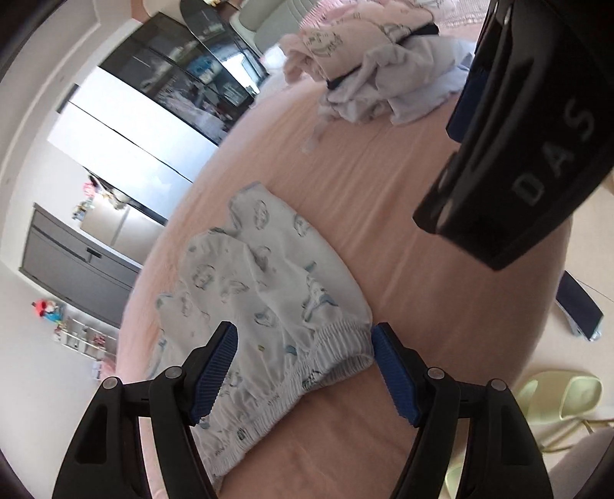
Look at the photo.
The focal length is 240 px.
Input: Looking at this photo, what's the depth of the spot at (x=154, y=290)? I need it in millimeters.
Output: approximately 607 mm
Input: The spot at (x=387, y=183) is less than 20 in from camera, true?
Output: yes
